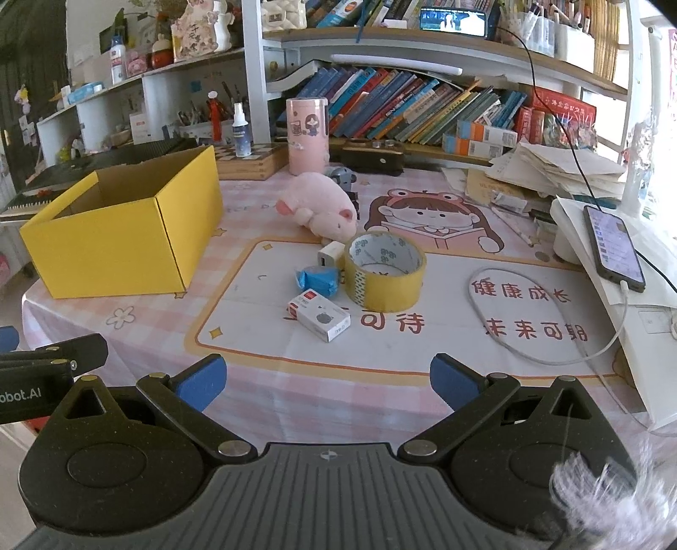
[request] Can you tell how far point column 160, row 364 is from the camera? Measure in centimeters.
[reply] 27.0 cm
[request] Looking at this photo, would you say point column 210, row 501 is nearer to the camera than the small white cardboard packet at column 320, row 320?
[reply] Yes
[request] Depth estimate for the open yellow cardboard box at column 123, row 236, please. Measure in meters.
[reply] 0.282 m
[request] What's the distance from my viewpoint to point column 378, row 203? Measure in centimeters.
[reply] 51.0 cm
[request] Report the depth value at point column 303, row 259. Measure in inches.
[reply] 14.9 in
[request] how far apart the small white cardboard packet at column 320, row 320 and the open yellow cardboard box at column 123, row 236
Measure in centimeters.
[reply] 22.4 cm
